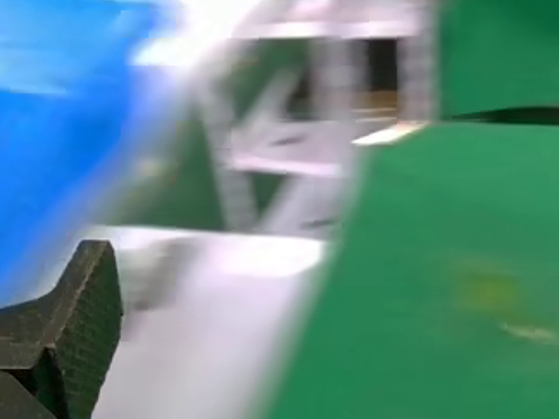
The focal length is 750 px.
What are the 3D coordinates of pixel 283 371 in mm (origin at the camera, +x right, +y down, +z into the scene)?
(4, 136, 629)

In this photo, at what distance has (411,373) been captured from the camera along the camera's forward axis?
609 millimetres

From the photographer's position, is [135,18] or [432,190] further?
[432,190]

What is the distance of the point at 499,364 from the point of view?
1.977ft

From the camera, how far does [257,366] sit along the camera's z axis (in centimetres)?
79.1

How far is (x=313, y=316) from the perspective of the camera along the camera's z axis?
0.679m

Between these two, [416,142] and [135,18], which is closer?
[135,18]

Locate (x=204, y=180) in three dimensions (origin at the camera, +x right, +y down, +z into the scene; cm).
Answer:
(-24.1, -9.4, 243.3)

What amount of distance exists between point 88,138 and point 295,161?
1.466 m

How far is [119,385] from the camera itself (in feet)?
2.617

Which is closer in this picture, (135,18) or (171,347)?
(135,18)

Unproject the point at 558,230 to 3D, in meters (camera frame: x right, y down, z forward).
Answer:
(0.273, 0.020, 0.727)

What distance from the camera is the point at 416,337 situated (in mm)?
639

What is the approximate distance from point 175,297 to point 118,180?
483 mm

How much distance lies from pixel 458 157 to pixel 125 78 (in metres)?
0.535

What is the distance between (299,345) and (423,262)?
0.498 ft

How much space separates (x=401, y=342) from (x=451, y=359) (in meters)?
0.045

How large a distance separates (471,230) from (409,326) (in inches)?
5.86

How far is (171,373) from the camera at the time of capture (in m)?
0.803

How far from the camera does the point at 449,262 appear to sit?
710 mm

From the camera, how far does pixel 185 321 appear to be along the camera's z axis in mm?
864

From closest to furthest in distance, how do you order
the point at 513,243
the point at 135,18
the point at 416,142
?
the point at 135,18, the point at 513,243, the point at 416,142

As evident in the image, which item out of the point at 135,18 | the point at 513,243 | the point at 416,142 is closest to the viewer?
the point at 135,18
